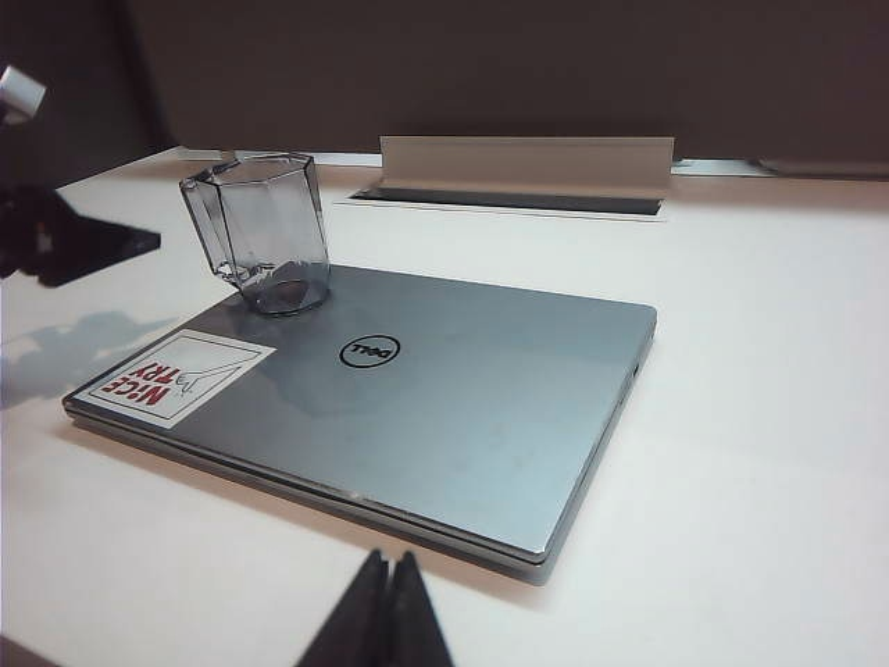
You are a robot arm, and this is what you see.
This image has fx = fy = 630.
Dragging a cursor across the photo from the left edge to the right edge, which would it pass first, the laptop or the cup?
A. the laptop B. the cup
B. the cup
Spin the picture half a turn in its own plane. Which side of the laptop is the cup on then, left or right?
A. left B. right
B. right
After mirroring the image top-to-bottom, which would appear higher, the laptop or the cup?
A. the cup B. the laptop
B. the laptop
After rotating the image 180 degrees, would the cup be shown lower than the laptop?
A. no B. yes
B. yes
